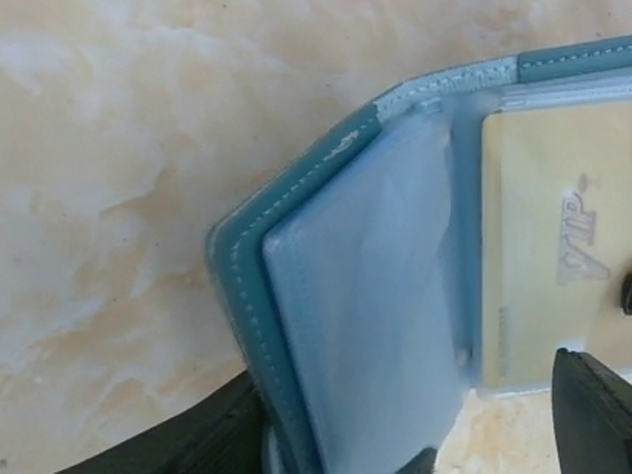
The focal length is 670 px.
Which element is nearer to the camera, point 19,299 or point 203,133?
point 19,299

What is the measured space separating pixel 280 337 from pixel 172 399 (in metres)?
0.124

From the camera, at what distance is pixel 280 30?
257mm

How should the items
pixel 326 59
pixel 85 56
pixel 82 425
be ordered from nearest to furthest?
pixel 82 425 → pixel 85 56 → pixel 326 59

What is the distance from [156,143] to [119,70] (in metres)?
0.026

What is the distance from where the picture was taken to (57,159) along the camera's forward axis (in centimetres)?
22.3

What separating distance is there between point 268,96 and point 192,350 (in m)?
0.094

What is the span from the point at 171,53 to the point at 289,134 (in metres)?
0.047

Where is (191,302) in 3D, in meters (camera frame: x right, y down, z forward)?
(-0.040, 0.022, 0.229)

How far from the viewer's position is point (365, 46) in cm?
26.8

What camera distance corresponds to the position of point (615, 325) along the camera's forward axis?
0.606ft

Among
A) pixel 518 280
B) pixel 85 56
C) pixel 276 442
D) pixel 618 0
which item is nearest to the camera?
pixel 276 442

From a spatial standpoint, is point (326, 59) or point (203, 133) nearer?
point (203, 133)

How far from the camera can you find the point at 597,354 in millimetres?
189

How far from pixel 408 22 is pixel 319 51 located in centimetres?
4.4

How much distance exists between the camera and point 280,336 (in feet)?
0.359

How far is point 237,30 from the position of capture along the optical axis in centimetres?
25.1

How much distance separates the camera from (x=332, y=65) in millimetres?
262

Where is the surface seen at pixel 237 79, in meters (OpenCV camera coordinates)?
(-0.026, -0.055, 0.248)

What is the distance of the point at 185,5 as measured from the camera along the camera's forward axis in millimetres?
246

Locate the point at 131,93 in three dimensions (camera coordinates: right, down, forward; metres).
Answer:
(-0.059, -0.047, 0.234)

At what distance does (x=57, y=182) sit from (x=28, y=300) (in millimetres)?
37

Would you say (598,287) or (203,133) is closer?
(598,287)
